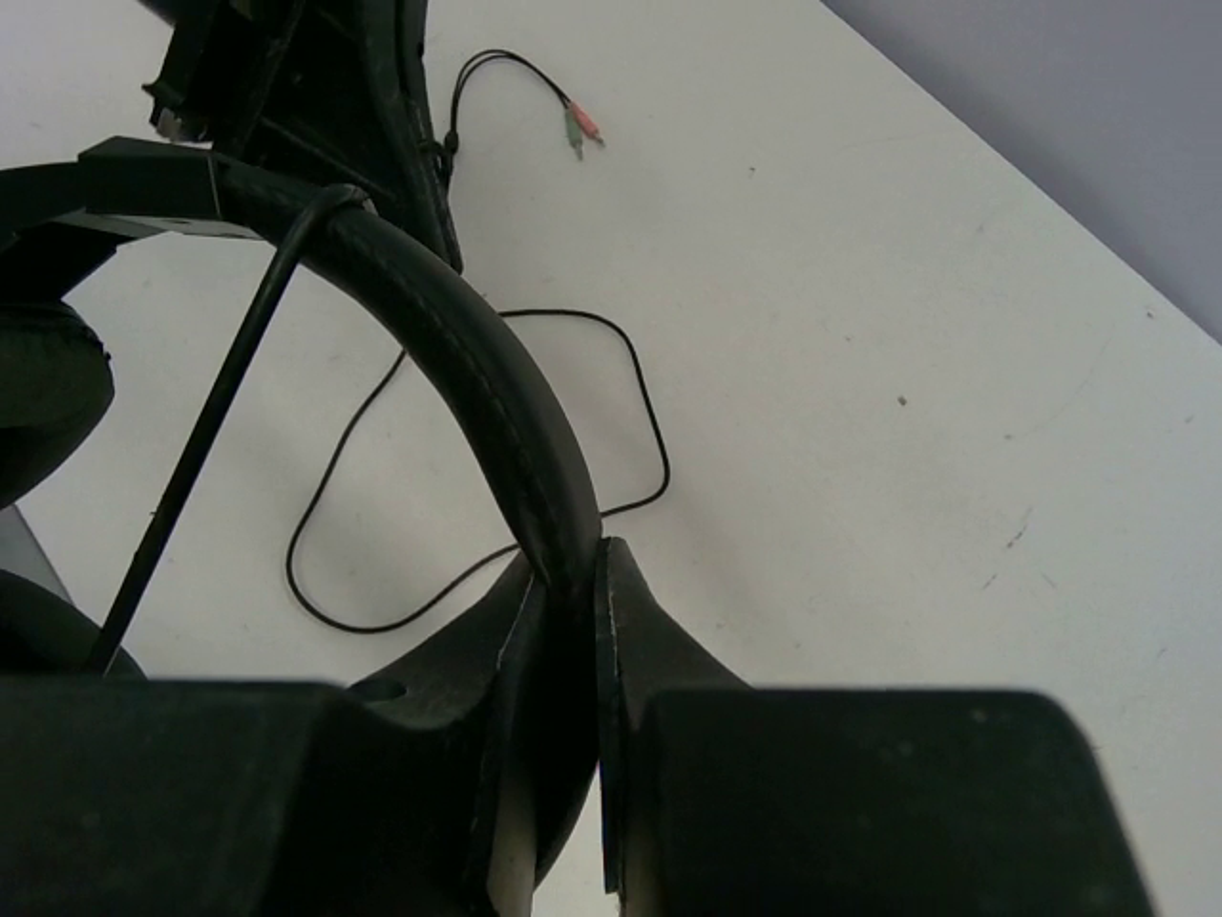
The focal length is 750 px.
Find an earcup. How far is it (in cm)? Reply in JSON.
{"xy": [58, 383], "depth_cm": 14.0}
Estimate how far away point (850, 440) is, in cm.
48.9
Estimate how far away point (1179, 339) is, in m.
0.528
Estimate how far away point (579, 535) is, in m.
0.115
